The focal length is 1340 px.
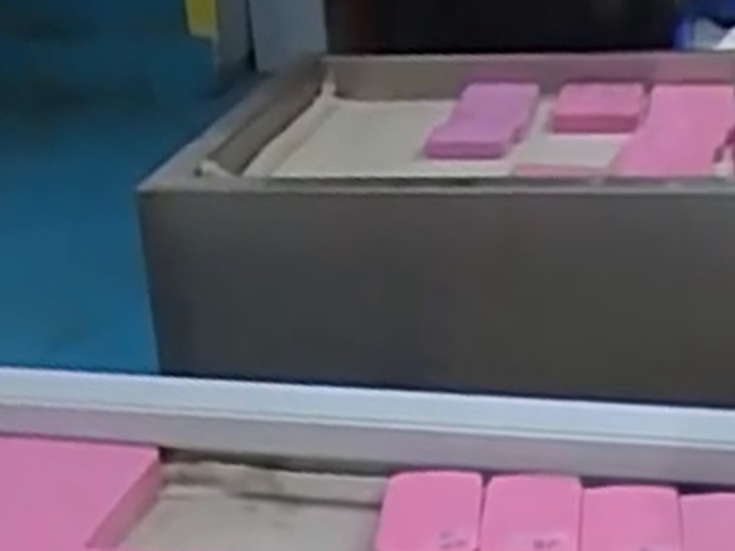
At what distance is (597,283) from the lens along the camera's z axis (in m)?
0.856

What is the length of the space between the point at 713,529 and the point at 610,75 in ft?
2.037

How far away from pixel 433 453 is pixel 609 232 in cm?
22.7

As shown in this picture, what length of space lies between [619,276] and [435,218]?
12.4 cm

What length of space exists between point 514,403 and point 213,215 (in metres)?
0.299

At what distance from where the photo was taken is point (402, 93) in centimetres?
121.4

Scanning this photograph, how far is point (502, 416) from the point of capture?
691 mm

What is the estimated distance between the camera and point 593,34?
4.118ft

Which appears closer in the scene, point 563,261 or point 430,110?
point 563,261

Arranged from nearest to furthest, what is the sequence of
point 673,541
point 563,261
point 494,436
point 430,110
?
point 673,541 → point 494,436 → point 563,261 → point 430,110

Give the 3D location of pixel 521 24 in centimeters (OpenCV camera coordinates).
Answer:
(14.9, -24.4, 129.2)

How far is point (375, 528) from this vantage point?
2.264ft

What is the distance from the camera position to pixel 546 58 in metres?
1.149

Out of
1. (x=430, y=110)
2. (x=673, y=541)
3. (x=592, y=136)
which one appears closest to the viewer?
(x=673, y=541)

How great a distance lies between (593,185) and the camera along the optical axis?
2.712 ft

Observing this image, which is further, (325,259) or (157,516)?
(325,259)

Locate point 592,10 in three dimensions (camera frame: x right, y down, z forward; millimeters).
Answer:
(209, -247, 1231)

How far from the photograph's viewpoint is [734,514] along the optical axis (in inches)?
24.03

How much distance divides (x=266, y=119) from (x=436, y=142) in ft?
0.442

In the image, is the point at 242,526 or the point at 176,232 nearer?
the point at 242,526

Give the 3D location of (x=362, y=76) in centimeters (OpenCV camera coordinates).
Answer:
(-0.4, -17.7, 120.0)

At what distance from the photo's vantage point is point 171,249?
3.085ft

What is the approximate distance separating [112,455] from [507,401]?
0.207m
